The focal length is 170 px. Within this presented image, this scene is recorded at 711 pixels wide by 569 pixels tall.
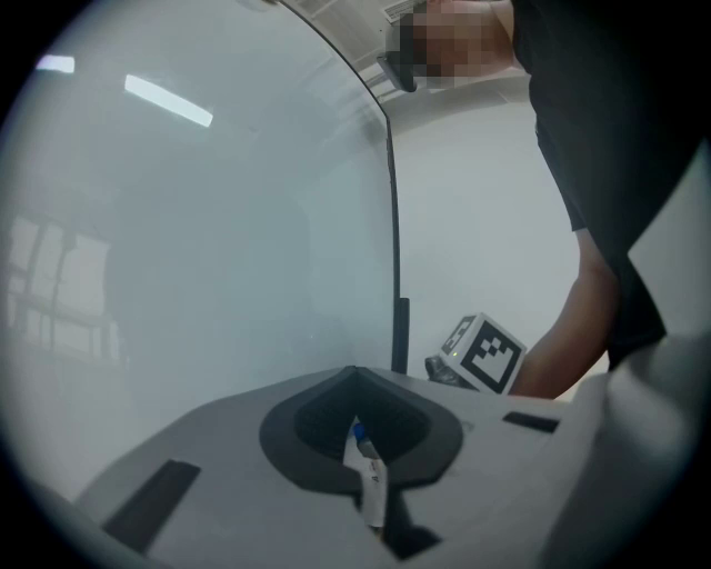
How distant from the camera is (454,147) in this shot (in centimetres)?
83.4

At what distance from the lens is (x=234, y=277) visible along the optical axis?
96mm

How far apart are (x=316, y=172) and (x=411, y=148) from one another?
1.326m

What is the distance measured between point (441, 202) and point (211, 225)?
1024 millimetres

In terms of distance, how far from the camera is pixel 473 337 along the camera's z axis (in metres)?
0.128

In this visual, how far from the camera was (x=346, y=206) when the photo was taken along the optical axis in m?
0.202

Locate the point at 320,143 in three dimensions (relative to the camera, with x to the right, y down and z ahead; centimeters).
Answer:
(-4.3, -17.5, 17.0)

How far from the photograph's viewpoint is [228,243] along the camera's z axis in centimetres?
9.3

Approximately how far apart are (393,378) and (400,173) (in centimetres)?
127.1

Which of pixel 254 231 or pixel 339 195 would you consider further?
pixel 339 195

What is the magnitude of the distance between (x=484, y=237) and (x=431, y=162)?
2.080 feet

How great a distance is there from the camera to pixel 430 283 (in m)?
0.768

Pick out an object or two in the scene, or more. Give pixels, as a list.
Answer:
- marker (366, 471)

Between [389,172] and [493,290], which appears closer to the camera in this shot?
[389,172]

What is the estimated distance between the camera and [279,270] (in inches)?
4.89

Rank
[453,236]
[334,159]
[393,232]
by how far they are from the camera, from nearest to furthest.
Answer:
1. [334,159]
2. [393,232]
3. [453,236]

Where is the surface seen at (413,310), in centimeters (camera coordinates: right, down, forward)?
(28.4, 12.6, 78.2)

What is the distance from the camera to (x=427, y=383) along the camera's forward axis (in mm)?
80
